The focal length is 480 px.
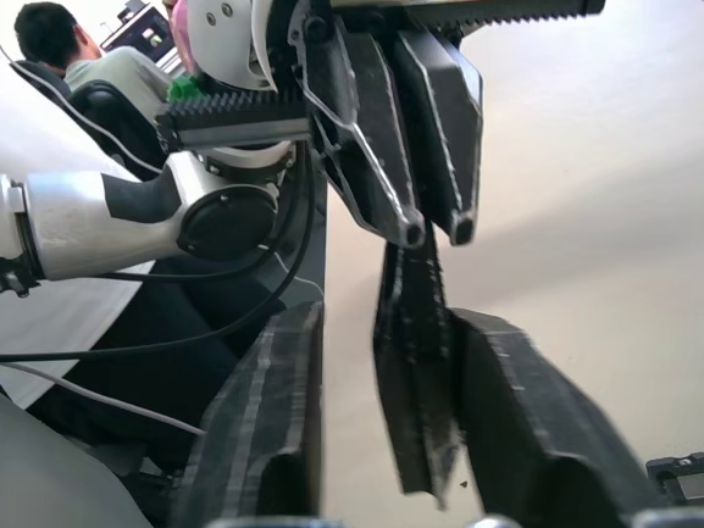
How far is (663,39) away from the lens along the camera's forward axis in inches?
15.81

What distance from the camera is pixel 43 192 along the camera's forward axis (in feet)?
0.87

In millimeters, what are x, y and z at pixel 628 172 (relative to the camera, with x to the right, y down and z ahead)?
(197, -65, 333)

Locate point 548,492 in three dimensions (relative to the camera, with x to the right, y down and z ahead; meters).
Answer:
(0.026, 0.030, 0.062)

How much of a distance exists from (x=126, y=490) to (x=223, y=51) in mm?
286

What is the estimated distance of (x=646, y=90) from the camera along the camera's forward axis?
0.38 meters

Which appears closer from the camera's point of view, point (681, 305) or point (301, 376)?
point (301, 376)

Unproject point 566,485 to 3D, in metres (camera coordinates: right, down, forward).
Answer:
(0.028, 0.029, 0.061)

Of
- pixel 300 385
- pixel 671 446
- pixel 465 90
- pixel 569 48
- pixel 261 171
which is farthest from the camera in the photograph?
pixel 569 48

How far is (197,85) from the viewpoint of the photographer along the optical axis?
0.729ft

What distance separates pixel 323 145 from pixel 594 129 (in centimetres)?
35.4

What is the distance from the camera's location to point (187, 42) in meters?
0.20

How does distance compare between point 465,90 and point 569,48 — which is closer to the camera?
point 465,90

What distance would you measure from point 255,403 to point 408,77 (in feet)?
0.22

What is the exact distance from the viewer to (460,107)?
8.5cm

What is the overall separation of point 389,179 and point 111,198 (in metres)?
0.25

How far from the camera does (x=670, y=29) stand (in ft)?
1.33

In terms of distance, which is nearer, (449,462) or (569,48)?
(449,462)

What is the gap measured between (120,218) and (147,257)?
0.03m

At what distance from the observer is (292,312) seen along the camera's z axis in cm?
8.8

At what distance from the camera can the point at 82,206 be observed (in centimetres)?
27.1

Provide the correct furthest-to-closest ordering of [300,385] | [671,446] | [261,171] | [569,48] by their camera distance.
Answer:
[569,48] > [261,171] > [671,446] > [300,385]
